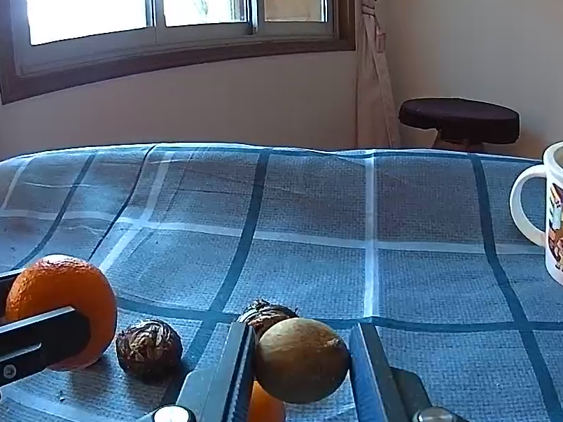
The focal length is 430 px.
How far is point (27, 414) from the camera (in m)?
0.187
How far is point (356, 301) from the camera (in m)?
0.288
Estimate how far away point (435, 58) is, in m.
2.289
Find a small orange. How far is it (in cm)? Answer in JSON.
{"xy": [57, 280], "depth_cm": 14.5}
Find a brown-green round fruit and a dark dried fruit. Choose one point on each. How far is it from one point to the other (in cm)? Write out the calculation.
Brown-green round fruit: pixel (299, 359), depth ≈ 11.1 cm
Dark dried fruit: pixel (147, 349), depth ≈ 22.0 cm
Gap across the image ≈ 9.0 cm
Depth gap = 22.0 − 11.1 = 10.9 cm
Distance = √(gap across the image² + depth gap²) = √(9.0² + 10.9²) = 14.1 cm
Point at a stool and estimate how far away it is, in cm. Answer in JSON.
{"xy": [466, 125], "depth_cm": 182.8}
